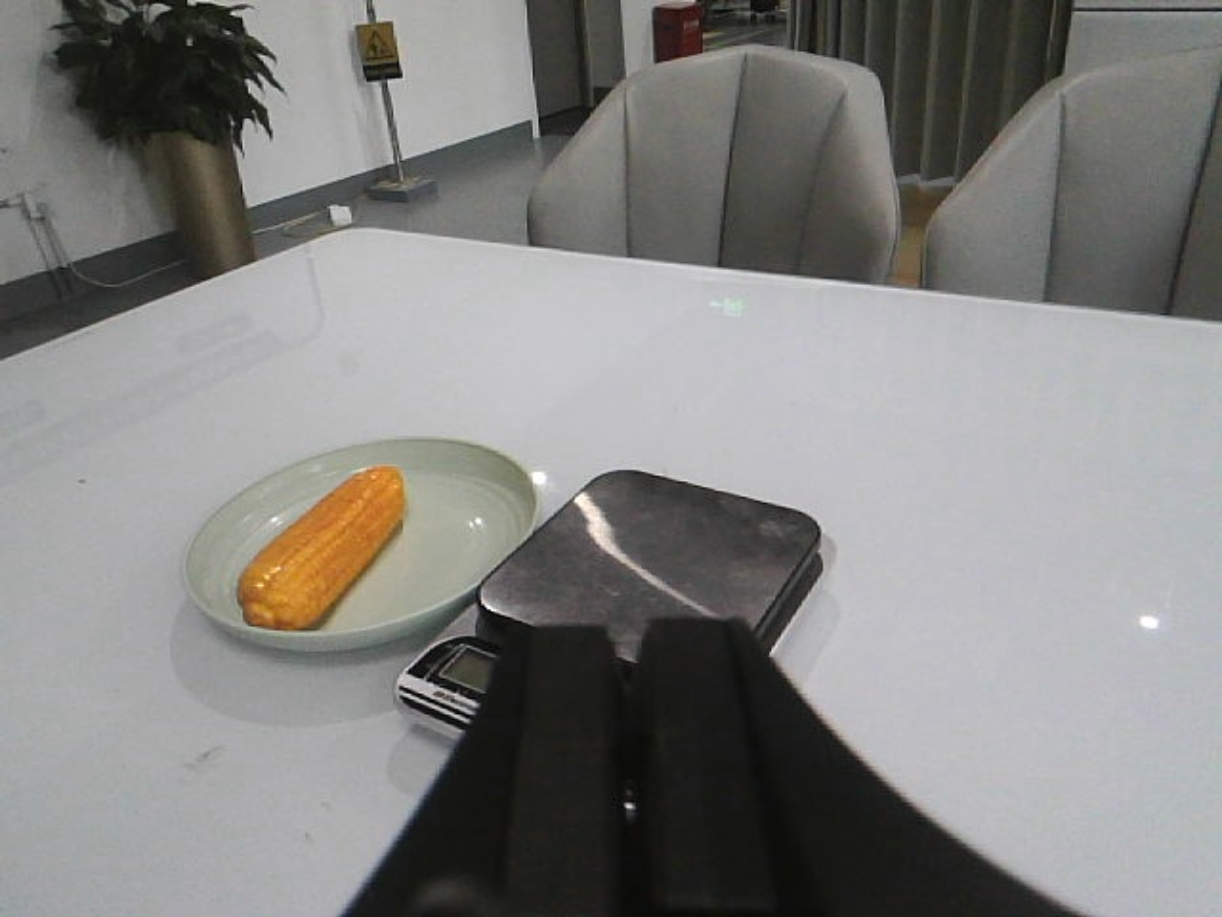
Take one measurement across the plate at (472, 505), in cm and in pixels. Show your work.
Actual span ≈ 19.2 cm
Edge pixels: (191, 597), (535, 493)
Span in pixels = √((535 − 191)² + (597 − 493)²) = 359 px
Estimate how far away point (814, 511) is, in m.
0.566
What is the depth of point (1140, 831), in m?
0.360
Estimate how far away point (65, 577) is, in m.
0.562
